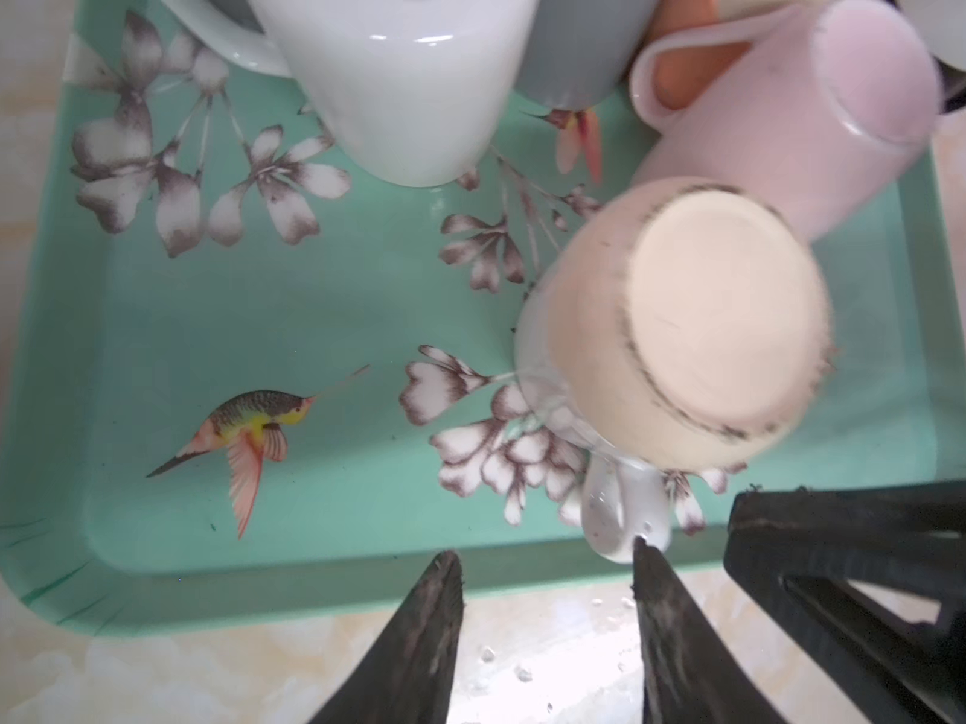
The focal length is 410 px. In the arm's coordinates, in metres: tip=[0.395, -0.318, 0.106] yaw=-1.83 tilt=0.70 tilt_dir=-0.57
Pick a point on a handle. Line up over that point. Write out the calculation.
Handle: at (230, 38)
Where the gripper would land: (493, 508)
Error right in the image ≈ -0.118 m
Error up in the image ≈ 0.186 m
Image right, in the arm's axes = (cos(yaw), sin(yaw)) = (cos(-1.83), sin(-1.83)) = (-0.256, -0.967)
Image up, in the arm's axes = (-sin(yaw), cos(yaw)) = (0.967, -0.256)
Move = error right * image right + error up * image up = -0.118 * (-0.256, -0.967) + 0.186 * (0.967, -0.256) = (0.210, 0.066) m
New position = tip + move = (0.395, -0.318) + (0.210, 0.066) = (0.605, -0.252) m
Length of the move = sqrt(0.210^2 + 0.066^2) = 0.220 m
Lined up before moving (within 0.02 m)? 0.220 >= 0.02, so no
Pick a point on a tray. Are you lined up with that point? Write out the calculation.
Tray: at (169, 318)
Where the gripper would land: (493, 508)
Error right in the image ≈ -0.130 m
Error up in the image ≈ 0.073 m
Image right, in the arm's axes = (cos(yaw), sin(yaw)) = (cos(-1.83), sin(-1.83)) = (-0.256, -0.967)
Image up, in the arm's axes = (-sin(yaw), cos(yaw)) = (0.967, -0.256)
Move = error right * image right + error up * image up = -0.130 * (-0.256, -0.967) + 0.073 * (0.967, -0.256) = (0.104, 0.107) m
New position = tip + move = (0.395, -0.318) + (0.104, 0.107) = (0.499, -0.211) m
Length of the move = sqrt(0.104^2 + 0.107^2) = 0.149 m
Lined up (within 0.02 m)? 0.149 >= 0.02, so no
